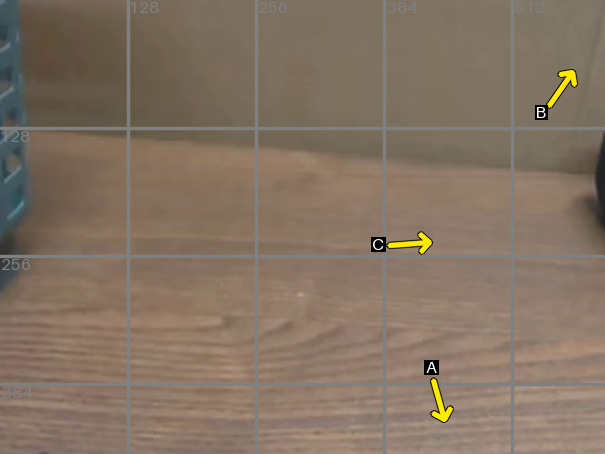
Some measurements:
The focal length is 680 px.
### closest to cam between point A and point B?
point A

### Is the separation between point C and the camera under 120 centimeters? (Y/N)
Y

